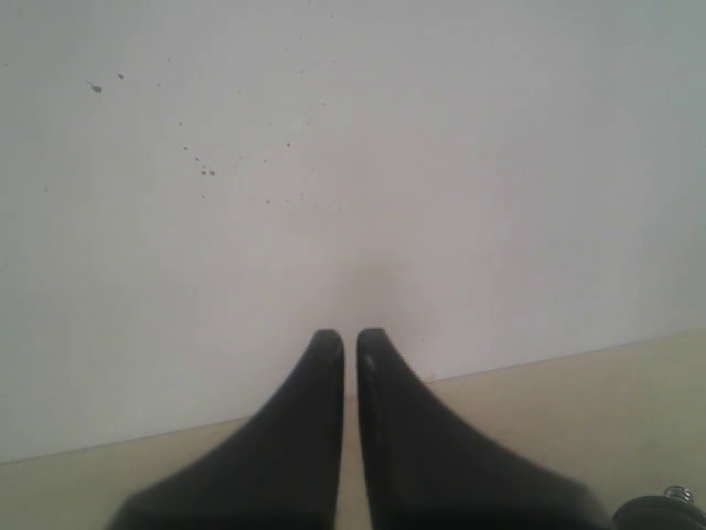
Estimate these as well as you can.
For pixel (371, 109) and pixel (503, 246), which is farther from the camera? Tell me briefly.
Answer:
Pixel (503, 246).
Which of pixel (517, 410) and pixel (157, 286) is at the front, depth-wise? Tell me briefly.
Answer:
Pixel (157, 286) is nearer the lens.
Distance from camera: which is greater, pixel (230, 80) or pixel (470, 379)? Tell me briefly.
Answer:
That's pixel (470, 379).
Give me the depth of pixel (134, 290). Tell me briefly.
Answer:
Roughly 57 centimetres from the viewpoint.
